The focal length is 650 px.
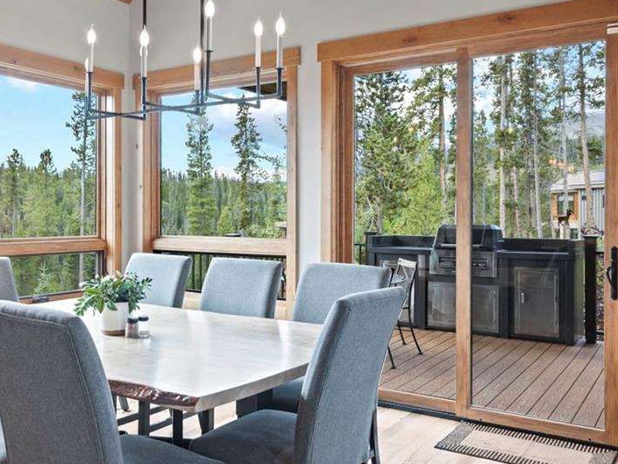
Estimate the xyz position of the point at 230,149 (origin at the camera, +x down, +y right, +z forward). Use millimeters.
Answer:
(-640, -616, 5028)

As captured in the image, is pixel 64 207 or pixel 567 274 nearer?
pixel 567 274

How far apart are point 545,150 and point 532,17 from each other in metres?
0.73

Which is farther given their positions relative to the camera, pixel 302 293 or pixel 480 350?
pixel 480 350

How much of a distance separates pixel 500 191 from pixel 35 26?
3.40 meters

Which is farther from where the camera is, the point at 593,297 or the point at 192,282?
the point at 192,282

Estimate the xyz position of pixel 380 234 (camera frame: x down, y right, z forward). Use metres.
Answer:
(0.02, 0.46, 4.40)

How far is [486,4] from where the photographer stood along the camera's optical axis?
151 inches

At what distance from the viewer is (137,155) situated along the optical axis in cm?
541

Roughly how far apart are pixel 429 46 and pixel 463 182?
85 centimetres

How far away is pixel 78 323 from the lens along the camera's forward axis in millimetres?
1584

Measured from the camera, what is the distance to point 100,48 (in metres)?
5.09

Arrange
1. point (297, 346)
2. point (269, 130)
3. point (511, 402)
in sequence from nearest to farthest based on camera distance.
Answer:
point (297, 346) → point (511, 402) → point (269, 130)

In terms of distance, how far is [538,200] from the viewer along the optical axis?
3.83 metres

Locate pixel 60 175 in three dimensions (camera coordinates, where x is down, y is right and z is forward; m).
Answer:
(-0.43, -1.93, 4.92)

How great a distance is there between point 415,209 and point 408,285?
19.5 inches

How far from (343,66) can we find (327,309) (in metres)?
1.93

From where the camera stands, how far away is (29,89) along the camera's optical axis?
4691 millimetres

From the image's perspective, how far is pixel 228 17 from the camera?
15.7ft

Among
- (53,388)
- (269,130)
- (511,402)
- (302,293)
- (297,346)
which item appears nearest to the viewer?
(53,388)

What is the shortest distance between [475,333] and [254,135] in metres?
2.12

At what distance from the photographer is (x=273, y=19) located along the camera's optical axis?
4.60 m

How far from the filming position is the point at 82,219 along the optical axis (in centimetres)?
516
